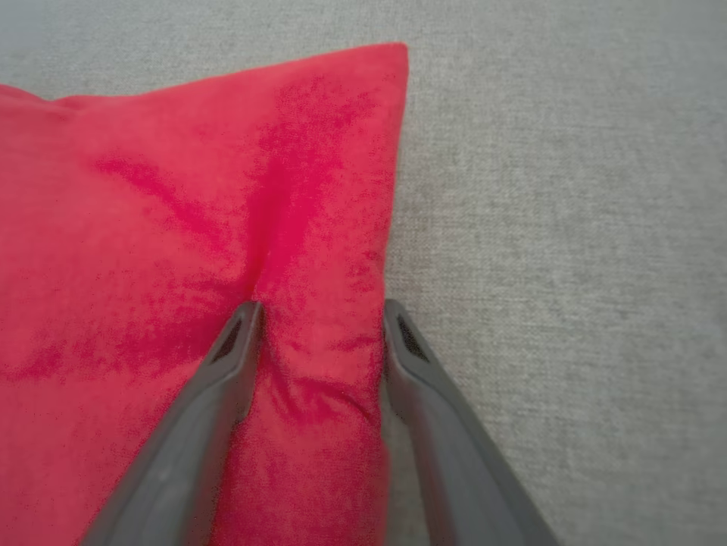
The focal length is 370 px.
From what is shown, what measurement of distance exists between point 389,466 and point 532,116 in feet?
0.394

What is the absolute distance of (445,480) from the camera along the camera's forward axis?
0.202 feet

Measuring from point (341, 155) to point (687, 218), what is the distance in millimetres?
98

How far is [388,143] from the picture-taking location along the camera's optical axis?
10.8 centimetres

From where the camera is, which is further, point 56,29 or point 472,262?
point 56,29

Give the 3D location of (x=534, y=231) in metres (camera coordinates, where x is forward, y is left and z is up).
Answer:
(0.110, -0.048, 0.012)

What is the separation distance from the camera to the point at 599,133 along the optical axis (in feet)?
0.415

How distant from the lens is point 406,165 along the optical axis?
0.125 m

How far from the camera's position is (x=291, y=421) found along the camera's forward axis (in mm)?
88

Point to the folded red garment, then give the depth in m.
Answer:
(76, 251), 0.102 m

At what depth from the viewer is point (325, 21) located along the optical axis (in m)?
0.177

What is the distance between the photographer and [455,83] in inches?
5.65

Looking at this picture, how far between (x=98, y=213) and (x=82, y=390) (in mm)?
54

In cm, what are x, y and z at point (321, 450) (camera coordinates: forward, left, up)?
(8.4, 1.0, -4.2)

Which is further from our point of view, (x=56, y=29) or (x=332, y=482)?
(x=56, y=29)

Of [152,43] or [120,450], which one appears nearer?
[120,450]

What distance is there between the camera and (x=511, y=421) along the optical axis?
87 mm

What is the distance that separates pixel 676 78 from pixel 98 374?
0.690 feet
